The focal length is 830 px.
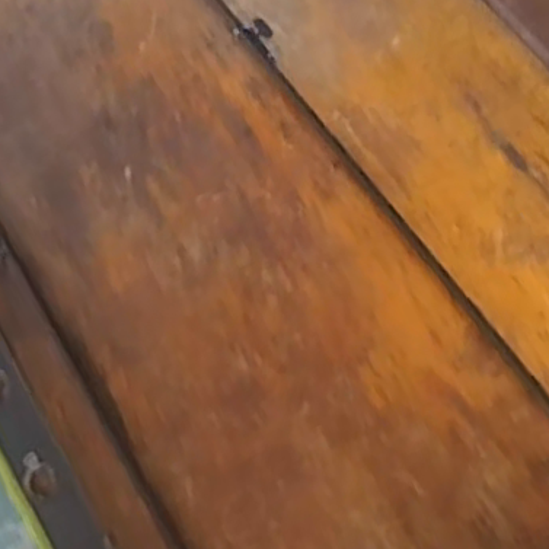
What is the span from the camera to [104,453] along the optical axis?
0.759 meters

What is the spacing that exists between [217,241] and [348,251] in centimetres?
12.8

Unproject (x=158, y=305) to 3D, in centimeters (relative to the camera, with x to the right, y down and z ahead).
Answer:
(-10.6, 2.8, 80.6)

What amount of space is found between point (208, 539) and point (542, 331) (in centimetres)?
34.0

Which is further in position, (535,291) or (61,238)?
(61,238)

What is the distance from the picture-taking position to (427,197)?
794 millimetres

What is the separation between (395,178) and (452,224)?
7.6cm

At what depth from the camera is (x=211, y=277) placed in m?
0.807

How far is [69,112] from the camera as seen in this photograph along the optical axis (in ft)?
2.961

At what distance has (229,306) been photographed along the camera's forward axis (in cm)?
79.5

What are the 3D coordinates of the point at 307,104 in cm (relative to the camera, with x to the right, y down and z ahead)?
(3.6, -17.6, 85.7)

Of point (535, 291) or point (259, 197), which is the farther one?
point (259, 197)

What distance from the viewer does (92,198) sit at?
859 millimetres

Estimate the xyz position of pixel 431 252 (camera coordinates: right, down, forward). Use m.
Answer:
(0.148, -0.020, 0.770)

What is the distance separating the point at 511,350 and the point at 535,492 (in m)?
0.124

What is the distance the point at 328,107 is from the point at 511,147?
0.632 ft

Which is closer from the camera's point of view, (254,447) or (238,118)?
(254,447)

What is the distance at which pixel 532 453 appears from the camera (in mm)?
694

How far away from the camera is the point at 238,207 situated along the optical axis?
32.60 inches

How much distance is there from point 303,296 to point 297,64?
26.1 centimetres

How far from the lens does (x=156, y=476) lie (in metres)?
0.747
